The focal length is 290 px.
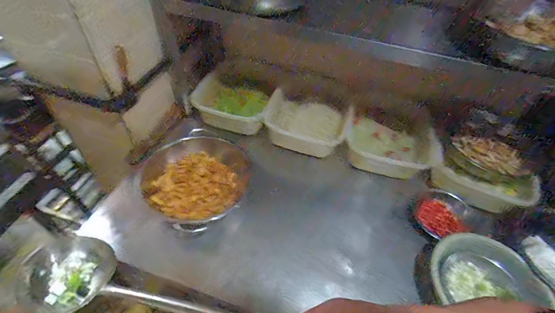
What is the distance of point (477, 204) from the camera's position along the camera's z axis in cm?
84.3

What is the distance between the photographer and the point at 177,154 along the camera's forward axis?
2.783 feet

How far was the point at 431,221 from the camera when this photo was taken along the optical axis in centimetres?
77.1

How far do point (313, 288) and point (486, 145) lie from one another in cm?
70.0

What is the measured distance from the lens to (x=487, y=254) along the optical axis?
67.9 centimetres

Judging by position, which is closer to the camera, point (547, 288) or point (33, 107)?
point (547, 288)

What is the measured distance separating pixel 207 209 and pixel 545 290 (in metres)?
0.792

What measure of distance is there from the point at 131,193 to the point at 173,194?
0.324 feet

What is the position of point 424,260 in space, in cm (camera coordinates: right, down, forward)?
(35.5, 25.0, 69.4)

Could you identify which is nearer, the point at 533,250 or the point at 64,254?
the point at 64,254

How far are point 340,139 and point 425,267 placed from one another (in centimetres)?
40.3

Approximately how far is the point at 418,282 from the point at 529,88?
52.3 cm

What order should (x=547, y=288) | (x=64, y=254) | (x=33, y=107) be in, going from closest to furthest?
(x=64, y=254) → (x=547, y=288) → (x=33, y=107)

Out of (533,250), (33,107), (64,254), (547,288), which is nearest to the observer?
(64,254)

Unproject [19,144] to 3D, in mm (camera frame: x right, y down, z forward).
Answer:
(-863, -41, 962)

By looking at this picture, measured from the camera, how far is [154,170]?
2.600 ft

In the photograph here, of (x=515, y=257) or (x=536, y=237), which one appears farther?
(x=536, y=237)

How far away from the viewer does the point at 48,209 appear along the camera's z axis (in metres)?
1.369

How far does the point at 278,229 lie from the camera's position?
0.765 m

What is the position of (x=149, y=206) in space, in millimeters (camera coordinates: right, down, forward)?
(-317, 122, 712)

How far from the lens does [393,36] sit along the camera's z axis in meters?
0.586

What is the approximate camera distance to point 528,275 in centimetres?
64.7

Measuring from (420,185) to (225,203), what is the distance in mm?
575
